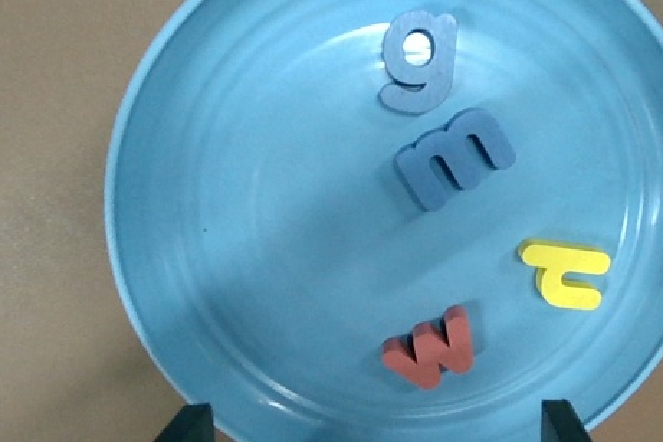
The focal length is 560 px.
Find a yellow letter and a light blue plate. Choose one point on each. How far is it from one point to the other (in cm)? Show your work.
Yellow letter: at (567, 256), depth ≈ 19.9 cm
Light blue plate: at (239, 117), depth ≈ 18.5 cm
Offset across the image ≈ 12.2 cm
Depth offset = 19.9 - 18.5 = 1.4 cm
Distance = √(offset across the image² + depth offset²) = √(12.2² + 1.4²) = 12.3 cm
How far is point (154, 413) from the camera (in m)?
0.220
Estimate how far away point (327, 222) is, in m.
0.198
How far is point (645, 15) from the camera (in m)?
0.162
